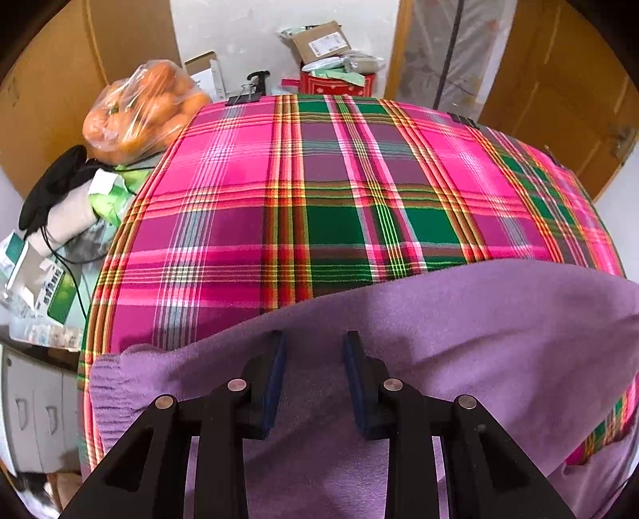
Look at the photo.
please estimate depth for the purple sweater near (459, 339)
121 millimeters.
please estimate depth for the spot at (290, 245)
160 millimeters.
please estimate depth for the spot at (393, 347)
119 millimeters.
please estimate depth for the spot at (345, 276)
151 millimeters.
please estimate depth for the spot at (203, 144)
222 millimeters.
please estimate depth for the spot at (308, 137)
223 millimeters.
